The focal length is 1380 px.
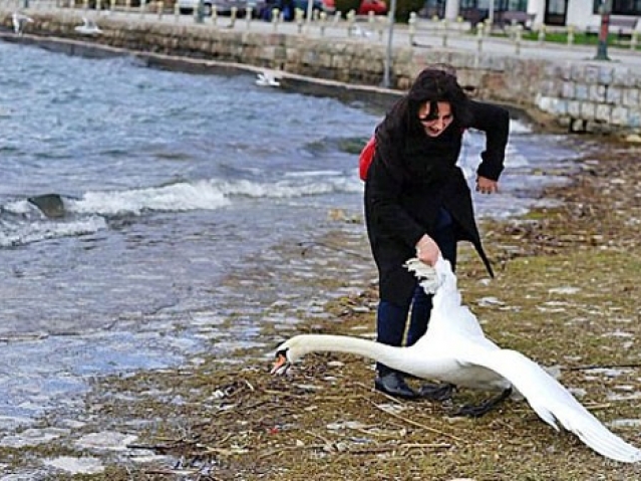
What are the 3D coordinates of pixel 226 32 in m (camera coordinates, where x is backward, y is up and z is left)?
(-37.55, 5.67, 2.57)

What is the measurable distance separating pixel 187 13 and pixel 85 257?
4042 cm

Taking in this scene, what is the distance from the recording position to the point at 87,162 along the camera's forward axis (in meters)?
17.7

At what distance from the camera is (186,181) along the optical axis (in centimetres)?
1569

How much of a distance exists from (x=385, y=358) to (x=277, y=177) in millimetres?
11251

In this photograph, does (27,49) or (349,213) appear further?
(27,49)

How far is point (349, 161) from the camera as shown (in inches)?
763

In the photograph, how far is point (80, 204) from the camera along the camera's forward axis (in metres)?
13.5

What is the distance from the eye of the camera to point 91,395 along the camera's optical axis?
21.0 feet

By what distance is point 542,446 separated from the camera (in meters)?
5.29

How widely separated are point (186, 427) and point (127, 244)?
569 cm

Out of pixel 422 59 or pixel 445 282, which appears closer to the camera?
pixel 445 282

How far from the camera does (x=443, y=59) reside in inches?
1155

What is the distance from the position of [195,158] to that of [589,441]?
13.8m

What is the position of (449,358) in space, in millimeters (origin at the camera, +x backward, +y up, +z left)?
(-5632, -484, -529)

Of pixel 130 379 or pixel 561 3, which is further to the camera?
pixel 561 3

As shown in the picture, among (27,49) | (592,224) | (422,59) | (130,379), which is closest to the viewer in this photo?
(130,379)

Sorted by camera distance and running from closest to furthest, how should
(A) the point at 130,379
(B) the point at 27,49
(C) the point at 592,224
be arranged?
1. (A) the point at 130,379
2. (C) the point at 592,224
3. (B) the point at 27,49

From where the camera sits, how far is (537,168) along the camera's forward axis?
60.6ft

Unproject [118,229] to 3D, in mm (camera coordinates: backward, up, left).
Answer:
(-12177, 98, 1785)

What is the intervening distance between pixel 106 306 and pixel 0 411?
2560mm

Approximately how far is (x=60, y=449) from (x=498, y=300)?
3.60 m

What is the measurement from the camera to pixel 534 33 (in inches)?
1611
